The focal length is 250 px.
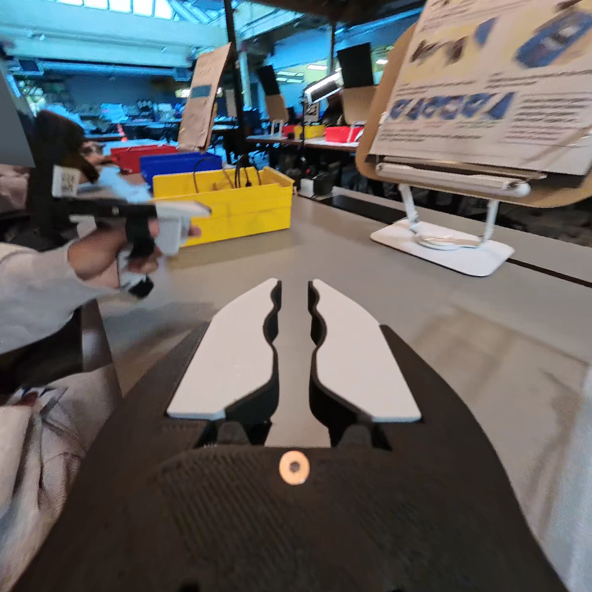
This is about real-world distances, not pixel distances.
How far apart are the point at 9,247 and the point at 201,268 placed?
0.224m

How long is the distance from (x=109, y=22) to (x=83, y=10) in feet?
1.181

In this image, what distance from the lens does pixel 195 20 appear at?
4936 millimetres

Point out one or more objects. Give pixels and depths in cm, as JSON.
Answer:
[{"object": "yellow bin", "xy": [230, 208], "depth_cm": 49.8}, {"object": "white stand", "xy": [448, 249], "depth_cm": 47.1}]

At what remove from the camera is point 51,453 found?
263 millimetres

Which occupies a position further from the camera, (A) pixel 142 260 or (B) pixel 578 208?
(B) pixel 578 208

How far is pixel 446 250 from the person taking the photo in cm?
47.1

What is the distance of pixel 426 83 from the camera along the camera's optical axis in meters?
0.381

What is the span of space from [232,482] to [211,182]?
2.293 ft

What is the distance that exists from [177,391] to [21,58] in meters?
7.611

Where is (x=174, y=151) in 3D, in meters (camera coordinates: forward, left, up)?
(1.301, 0.637, 0.758)

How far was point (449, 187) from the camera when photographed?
368 millimetres

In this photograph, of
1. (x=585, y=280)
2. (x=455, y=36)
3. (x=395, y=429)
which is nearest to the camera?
(x=395, y=429)

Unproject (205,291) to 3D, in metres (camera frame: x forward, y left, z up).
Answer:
(0.385, 0.140, 0.007)

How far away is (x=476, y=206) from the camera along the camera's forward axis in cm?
235.2

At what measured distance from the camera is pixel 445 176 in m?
0.356

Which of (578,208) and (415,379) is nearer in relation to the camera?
(415,379)

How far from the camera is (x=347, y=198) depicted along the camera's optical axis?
772 mm
